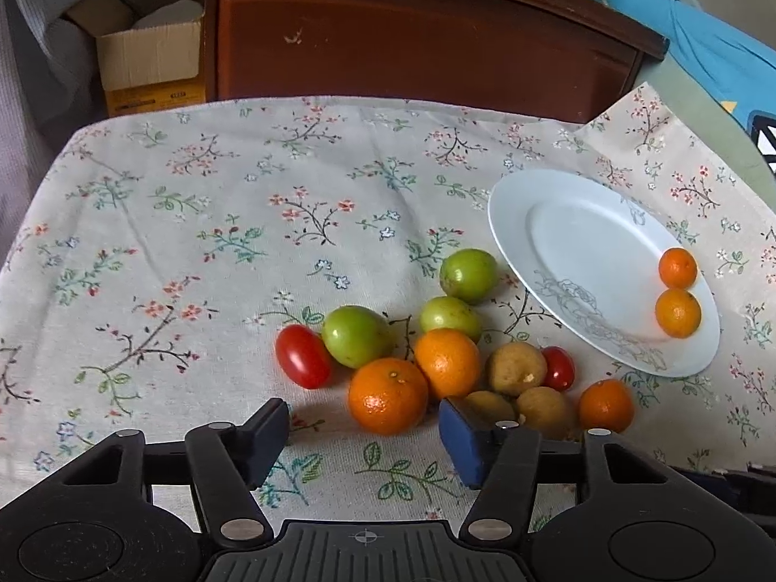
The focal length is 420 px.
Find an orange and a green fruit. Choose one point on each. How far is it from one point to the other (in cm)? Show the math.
Orange: pixel (386, 392), depth ≈ 15.9 cm
Green fruit: pixel (358, 336), depth ≈ 17.3 cm
Gap across the image ≈ 2.3 cm
Depth gap = 17.3 - 15.9 = 1.4 cm
Total distance = sqrt(gap across the image^2 + depth gap^2) = sqrt(2.3^2 + 1.4^2) = 2.7 cm
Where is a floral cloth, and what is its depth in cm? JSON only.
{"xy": [172, 239], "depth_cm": 22.7}
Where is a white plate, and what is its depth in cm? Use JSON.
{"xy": [578, 244], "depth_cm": 28.2}
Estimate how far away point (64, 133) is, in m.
0.372
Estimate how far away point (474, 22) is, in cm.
30.8
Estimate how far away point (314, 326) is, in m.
0.205
